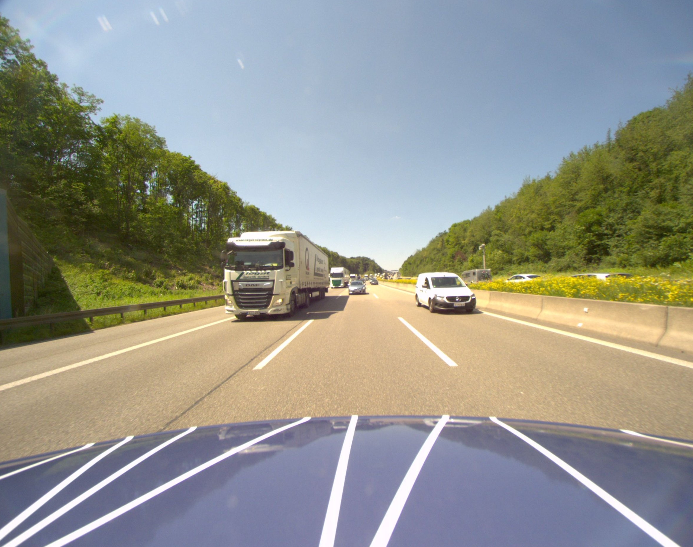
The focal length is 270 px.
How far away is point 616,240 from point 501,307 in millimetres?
37946

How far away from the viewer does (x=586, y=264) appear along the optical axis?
127 ft

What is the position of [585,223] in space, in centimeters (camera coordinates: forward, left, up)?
(3790, -3451, 708)

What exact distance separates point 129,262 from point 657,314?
136ft

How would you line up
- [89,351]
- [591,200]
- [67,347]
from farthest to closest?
1. [591,200]
2. [67,347]
3. [89,351]

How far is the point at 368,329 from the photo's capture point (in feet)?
29.6

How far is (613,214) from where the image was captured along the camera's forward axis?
3592 cm

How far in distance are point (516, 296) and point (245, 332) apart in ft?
33.5

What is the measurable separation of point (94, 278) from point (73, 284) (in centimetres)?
285

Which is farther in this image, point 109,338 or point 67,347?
point 109,338

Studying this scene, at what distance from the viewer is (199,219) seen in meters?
74.8

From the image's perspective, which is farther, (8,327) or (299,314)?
(299,314)

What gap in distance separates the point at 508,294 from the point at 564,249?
149 ft

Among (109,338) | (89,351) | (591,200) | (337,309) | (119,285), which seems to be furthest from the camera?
(591,200)

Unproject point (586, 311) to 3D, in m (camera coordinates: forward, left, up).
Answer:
(6.86, -6.32, -1.02)

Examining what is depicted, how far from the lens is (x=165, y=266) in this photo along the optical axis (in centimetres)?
3942

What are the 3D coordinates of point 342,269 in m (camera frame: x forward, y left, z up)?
(50.97, 0.69, 0.59)

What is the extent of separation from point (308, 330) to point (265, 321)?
11.1ft

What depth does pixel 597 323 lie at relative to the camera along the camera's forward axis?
21.4 feet

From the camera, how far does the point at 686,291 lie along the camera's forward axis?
5.21 m

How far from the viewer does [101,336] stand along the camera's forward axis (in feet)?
30.9

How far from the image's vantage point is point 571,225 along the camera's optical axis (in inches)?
1797
